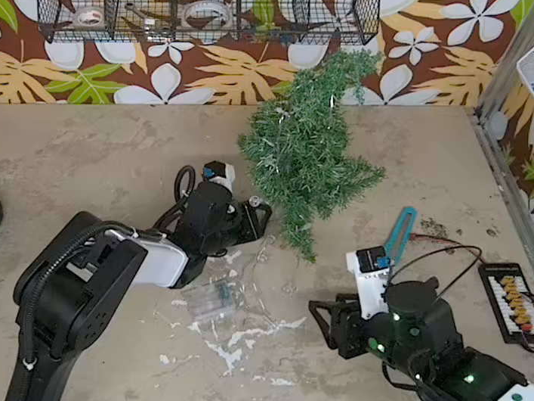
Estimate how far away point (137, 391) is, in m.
0.858
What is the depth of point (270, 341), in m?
0.904
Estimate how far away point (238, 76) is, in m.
1.204
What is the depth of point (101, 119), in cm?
123.2
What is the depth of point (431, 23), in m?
1.098
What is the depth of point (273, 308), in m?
0.945
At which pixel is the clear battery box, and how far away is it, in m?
(220, 299), 0.943 m
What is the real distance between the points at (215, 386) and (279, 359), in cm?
11.1
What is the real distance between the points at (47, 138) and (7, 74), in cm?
16.7
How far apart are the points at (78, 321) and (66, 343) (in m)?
0.027
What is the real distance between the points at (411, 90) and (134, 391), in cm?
86.1
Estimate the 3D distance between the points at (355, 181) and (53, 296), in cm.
53.3
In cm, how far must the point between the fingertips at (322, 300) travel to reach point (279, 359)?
13.0
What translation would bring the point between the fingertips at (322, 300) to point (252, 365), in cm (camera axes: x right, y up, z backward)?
-10.3, -11.3, -3.9
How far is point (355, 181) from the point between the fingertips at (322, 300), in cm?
19.8
